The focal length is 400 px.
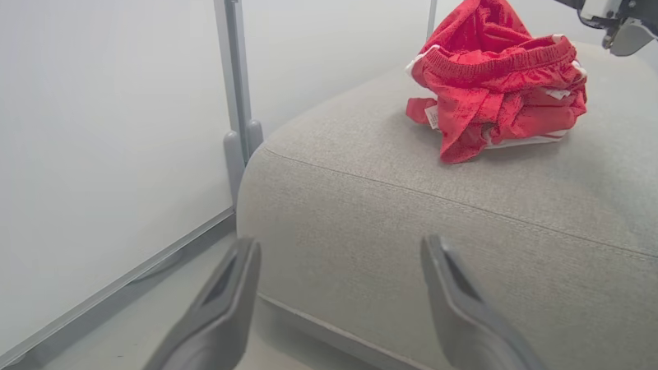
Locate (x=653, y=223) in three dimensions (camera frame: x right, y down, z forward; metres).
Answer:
(0.298, 0.034, 0.345)

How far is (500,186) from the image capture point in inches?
15.81

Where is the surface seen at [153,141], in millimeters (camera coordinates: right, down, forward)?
(-296, -73, 700)

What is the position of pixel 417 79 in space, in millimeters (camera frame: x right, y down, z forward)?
(101, -119, 459)

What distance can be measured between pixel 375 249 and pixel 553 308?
0.615 feet

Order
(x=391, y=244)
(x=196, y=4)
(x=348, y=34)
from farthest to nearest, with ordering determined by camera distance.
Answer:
(x=348, y=34), (x=196, y=4), (x=391, y=244)

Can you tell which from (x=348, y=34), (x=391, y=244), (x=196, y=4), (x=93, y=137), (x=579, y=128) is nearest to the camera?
(x=391, y=244)

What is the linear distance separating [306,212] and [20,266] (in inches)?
16.22

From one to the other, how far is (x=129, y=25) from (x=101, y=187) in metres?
0.25

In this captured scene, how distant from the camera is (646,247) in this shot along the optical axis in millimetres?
333

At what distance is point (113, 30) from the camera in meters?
0.60

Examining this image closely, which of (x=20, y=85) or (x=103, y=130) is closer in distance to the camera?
(x=20, y=85)

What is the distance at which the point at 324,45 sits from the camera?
108.6 centimetres

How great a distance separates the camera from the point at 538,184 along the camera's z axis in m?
0.40

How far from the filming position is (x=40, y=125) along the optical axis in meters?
0.54

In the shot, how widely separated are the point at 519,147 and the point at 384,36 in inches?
40.47

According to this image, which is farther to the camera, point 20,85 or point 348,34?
point 348,34

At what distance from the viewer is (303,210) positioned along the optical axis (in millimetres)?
489

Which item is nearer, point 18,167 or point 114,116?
point 18,167

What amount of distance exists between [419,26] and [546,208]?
1389 millimetres

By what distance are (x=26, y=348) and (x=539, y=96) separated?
0.77m

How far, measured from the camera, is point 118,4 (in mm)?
597

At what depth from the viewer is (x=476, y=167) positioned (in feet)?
1.39
